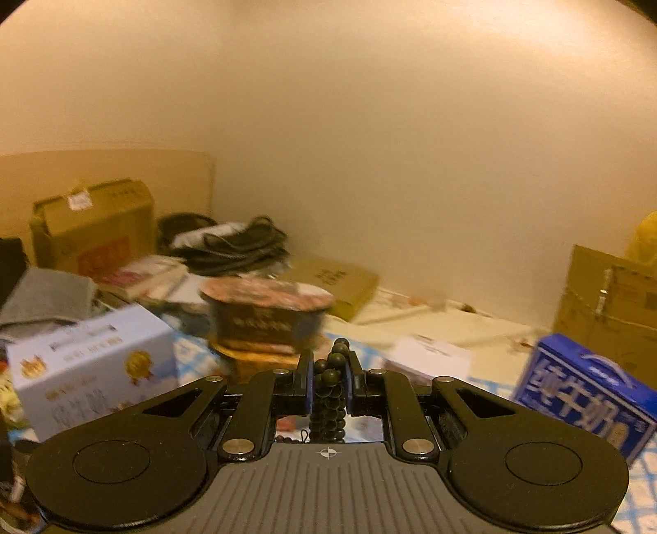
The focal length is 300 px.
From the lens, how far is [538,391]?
33.5 cm

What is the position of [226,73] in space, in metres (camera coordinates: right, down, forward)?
(-0.528, -1.096, 1.265)

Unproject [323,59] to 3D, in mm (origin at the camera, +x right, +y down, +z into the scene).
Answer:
(-20, -993, 1095)

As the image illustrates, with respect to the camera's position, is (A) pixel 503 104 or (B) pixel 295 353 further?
(A) pixel 503 104

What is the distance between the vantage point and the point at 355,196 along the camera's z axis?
1231mm

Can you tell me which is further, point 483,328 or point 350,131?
point 350,131

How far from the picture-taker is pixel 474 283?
1.150 m

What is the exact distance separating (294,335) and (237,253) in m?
0.762

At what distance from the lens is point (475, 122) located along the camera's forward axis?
972 millimetres

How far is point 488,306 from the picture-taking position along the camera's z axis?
1150 millimetres

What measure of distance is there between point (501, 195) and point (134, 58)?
157.9 cm

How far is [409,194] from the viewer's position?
115.2 centimetres

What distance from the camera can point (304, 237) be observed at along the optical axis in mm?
1359

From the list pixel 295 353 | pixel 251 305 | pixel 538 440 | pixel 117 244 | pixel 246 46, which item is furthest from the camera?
pixel 246 46

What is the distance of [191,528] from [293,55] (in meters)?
1.555

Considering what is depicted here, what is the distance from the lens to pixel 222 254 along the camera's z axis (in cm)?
106.4

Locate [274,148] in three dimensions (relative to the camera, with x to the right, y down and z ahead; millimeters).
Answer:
(-246, -614, 1292)

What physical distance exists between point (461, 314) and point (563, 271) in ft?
1.593

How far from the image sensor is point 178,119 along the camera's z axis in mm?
1154

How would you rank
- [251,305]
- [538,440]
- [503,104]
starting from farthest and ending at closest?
[503,104] → [251,305] → [538,440]

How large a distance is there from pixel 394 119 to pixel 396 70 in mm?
227

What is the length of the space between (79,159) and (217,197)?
2.592ft

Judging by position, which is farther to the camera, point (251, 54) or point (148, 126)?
point (251, 54)
